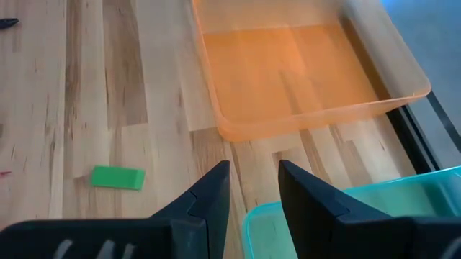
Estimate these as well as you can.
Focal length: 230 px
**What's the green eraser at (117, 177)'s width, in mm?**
22 mm.

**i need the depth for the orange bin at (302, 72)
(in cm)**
33.8 cm.

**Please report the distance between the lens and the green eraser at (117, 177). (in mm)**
237 mm.

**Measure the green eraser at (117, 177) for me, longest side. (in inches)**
2.1 in.

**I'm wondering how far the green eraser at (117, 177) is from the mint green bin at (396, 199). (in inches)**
12.7 in.

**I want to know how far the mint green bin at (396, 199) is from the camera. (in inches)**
11.1 in.

